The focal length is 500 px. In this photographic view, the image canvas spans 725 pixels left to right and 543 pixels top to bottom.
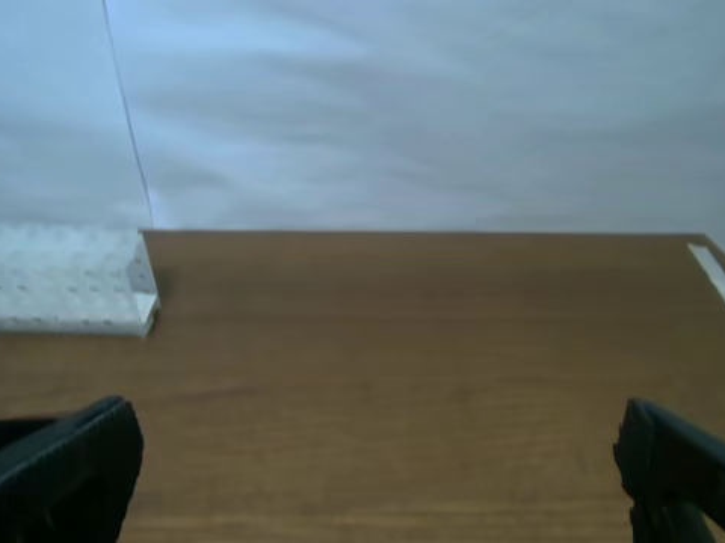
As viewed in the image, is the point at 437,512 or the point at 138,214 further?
the point at 138,214

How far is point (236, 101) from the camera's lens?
556mm

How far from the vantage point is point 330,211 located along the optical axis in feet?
2.127

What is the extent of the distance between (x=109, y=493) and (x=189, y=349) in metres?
0.420

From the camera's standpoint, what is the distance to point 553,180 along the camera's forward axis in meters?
0.636

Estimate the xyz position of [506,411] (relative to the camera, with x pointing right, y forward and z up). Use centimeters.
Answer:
(13.2, 44.4, -12.8)

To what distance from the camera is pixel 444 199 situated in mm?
646

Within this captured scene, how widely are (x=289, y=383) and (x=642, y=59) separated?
0.522m

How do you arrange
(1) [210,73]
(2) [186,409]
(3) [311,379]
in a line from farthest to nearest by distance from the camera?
(1) [210,73]
(3) [311,379]
(2) [186,409]

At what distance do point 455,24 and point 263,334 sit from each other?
381 millimetres

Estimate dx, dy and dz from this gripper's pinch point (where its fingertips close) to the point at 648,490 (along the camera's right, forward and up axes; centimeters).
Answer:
(4.7, -1.3, -0.9)

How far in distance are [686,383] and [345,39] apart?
496 mm

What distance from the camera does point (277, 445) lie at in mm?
407

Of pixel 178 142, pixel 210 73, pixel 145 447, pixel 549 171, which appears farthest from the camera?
pixel 549 171

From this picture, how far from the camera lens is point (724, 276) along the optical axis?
24.68 inches

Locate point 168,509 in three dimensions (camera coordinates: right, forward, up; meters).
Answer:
(-0.142, 0.362, -0.174)

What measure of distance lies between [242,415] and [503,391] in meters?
0.240

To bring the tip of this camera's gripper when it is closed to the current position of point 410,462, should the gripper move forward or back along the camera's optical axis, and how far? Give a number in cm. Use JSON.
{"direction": "forward", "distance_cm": 30.2}

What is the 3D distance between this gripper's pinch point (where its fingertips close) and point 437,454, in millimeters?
338

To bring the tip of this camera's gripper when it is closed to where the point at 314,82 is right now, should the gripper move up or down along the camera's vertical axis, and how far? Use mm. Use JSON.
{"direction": "up", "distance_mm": 239}

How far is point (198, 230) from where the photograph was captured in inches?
25.70

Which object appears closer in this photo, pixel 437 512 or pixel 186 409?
pixel 437 512

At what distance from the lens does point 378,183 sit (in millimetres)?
627

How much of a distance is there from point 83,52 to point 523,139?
0.496 m

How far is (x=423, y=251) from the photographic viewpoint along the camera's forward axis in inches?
25.24

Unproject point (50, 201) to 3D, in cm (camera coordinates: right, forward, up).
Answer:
(-38.3, 61.6, 8.6)

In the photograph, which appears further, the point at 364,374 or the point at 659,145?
the point at 659,145
